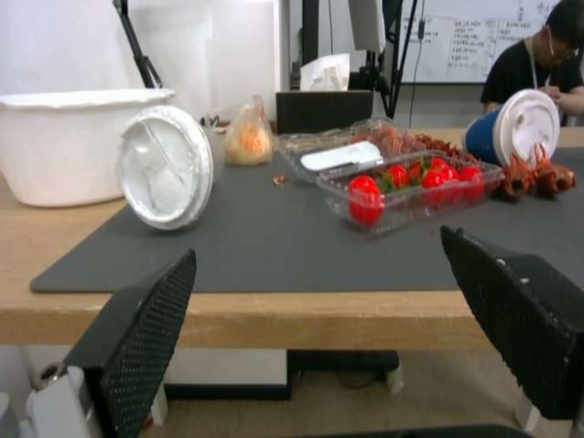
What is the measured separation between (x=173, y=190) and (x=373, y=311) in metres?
0.194

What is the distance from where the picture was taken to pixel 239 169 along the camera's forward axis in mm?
479

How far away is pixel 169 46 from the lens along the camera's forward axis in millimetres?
779

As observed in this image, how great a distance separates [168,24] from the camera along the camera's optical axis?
0.765 metres

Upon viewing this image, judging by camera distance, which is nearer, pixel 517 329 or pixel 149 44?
pixel 517 329

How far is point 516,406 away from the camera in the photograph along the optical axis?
3.462 ft

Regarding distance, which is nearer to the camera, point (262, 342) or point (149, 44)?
point (262, 342)

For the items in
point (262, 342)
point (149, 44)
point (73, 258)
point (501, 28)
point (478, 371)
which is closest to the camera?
point (262, 342)

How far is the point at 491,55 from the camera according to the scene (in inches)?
94.01

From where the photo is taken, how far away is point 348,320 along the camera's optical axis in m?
0.193

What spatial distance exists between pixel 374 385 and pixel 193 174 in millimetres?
1090

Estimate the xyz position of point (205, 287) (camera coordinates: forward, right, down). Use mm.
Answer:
(220, -63, 36)

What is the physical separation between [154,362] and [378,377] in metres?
1.235

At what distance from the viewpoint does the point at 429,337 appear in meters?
0.191

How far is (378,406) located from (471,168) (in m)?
0.919

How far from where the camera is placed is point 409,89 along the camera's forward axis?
2.632 meters

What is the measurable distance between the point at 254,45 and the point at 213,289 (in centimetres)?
62.7

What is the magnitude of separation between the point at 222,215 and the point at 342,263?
151 mm

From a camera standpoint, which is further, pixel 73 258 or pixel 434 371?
pixel 434 371

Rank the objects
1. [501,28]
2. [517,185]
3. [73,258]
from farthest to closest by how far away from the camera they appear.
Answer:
[501,28], [517,185], [73,258]

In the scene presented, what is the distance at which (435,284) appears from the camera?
0.213 meters

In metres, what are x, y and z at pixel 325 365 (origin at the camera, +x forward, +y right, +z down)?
(1.161, 0.138, 0.420)

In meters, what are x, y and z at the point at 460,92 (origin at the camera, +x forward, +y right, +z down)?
(2.637, 1.521, -0.877)
